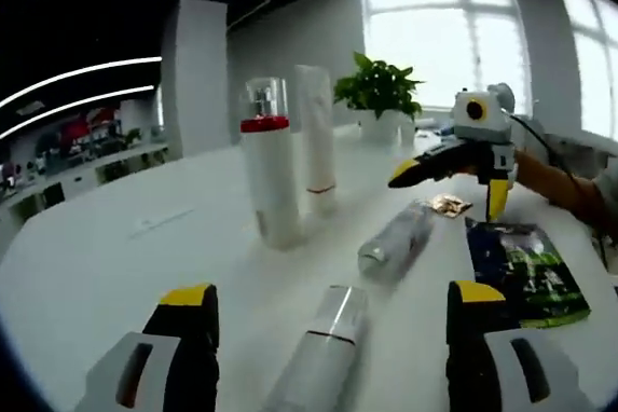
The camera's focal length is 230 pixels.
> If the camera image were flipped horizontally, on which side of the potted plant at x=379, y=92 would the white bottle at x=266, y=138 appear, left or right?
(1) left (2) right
(2) right
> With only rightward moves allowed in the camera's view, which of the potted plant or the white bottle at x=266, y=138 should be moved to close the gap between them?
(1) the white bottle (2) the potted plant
(1) the white bottle
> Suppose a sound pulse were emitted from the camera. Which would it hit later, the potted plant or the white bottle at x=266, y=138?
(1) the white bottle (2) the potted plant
(2) the potted plant
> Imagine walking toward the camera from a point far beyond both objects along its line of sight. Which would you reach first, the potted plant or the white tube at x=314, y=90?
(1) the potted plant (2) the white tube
(1) the potted plant
